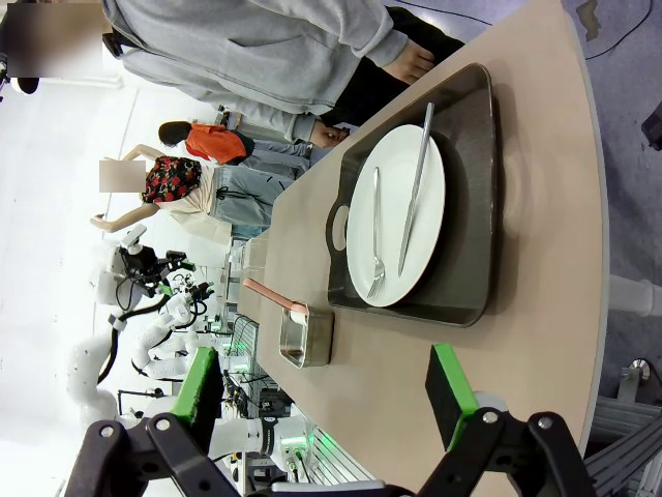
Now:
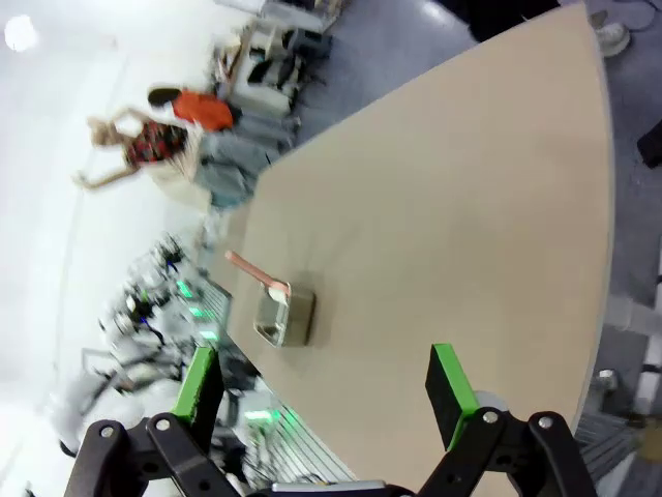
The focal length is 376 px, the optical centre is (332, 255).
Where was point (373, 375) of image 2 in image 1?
[394, 387]
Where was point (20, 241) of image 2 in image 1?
[45, 287]
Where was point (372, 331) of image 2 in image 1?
[390, 344]
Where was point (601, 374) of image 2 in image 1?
[634, 364]
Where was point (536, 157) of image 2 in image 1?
[527, 150]
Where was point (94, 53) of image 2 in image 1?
[102, 97]
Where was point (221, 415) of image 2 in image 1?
[258, 443]
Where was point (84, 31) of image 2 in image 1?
[89, 77]
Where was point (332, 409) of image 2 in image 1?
[358, 425]
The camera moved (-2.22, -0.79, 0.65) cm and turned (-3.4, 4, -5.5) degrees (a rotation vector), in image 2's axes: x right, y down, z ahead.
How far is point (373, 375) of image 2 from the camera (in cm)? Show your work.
Match in image 1: (394, 387)
Lens distortion: too large to triangulate
Estimated depth ≈ 48.9 cm
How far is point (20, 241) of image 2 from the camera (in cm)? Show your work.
Match in image 1: (45, 287)
Lens distortion: too large to triangulate
Estimated depth ≈ 356.0 cm
